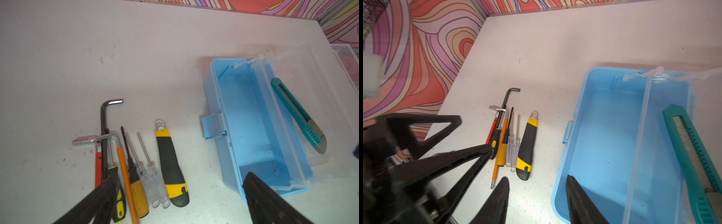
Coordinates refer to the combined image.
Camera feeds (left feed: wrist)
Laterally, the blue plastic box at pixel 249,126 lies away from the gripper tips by 177 millimetres right.
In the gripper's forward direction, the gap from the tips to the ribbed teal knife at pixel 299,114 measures 154 millimetres.
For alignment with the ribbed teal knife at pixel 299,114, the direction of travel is right.
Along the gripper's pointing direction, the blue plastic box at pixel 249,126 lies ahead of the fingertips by 205 millimetres.
